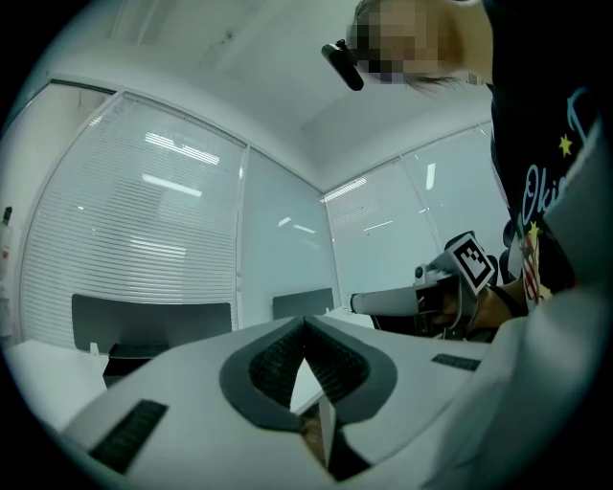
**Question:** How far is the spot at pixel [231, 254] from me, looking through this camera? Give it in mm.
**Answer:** around 842 millimetres

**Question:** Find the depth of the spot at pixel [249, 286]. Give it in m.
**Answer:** around 0.867 metres

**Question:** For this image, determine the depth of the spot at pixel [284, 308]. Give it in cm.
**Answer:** around 97.8 centimetres

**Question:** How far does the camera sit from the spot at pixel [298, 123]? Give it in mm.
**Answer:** around 2303 millimetres

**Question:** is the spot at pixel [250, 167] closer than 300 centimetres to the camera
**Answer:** yes

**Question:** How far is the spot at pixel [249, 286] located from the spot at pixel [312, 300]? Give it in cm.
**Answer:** around 60.4 centimetres

